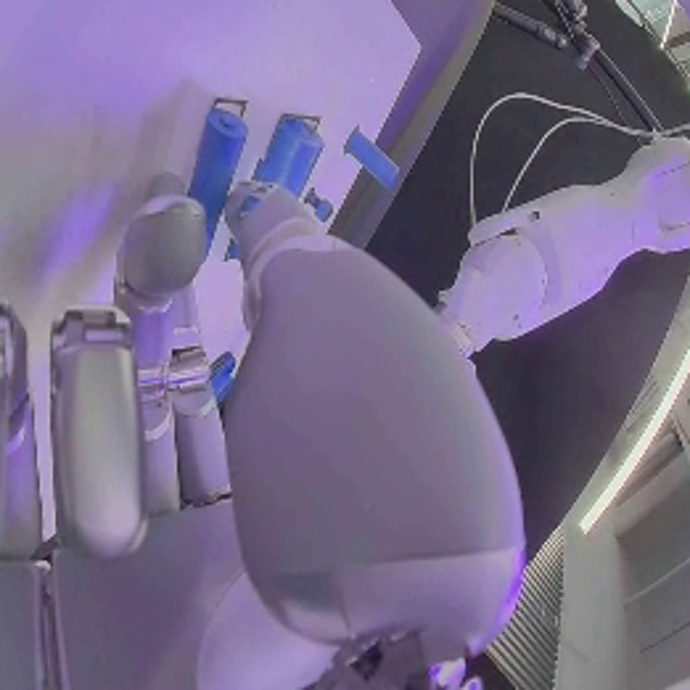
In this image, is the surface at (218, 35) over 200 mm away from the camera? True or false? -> False.
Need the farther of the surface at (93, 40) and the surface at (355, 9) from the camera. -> surface at (355, 9)
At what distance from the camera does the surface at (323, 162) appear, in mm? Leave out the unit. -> 249
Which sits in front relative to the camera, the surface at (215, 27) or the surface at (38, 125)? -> surface at (38, 125)
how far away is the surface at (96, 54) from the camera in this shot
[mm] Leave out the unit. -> 62
